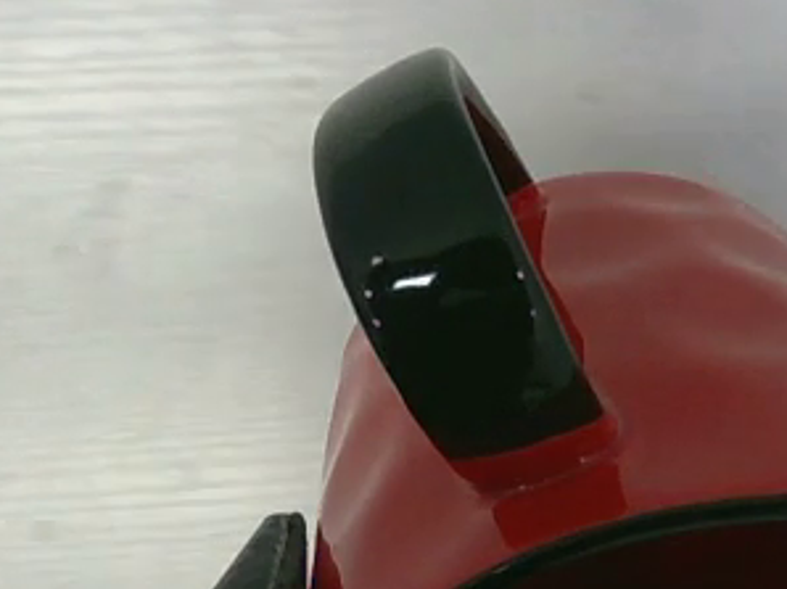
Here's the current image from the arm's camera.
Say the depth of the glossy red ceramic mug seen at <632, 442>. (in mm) 95 millimetres
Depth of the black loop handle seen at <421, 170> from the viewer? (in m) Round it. 0.09 metres
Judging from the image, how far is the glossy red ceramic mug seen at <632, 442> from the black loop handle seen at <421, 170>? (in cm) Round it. 3 centimetres
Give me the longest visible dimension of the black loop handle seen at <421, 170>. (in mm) 38 millimetres
